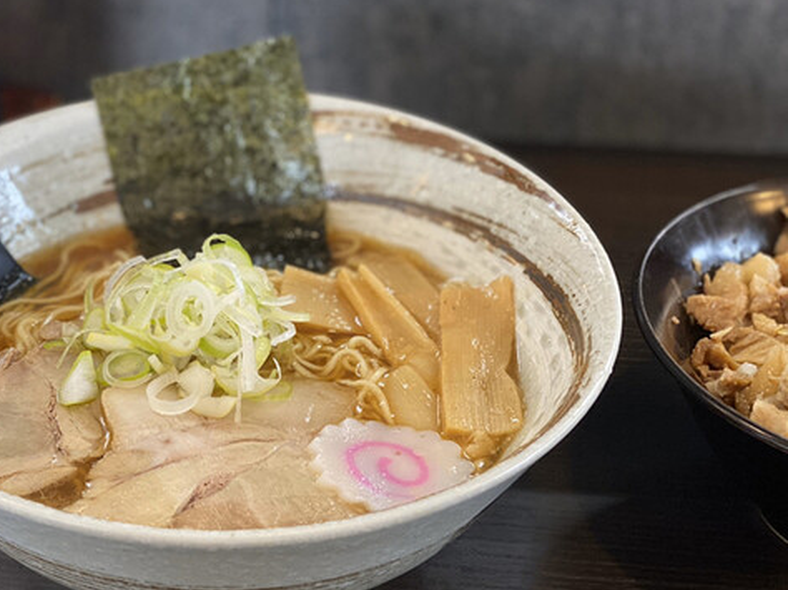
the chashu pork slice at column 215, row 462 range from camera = 437 millimetres
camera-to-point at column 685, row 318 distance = 482 millimetres
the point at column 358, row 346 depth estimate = 496 millimetres
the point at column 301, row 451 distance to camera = 447 millimetres
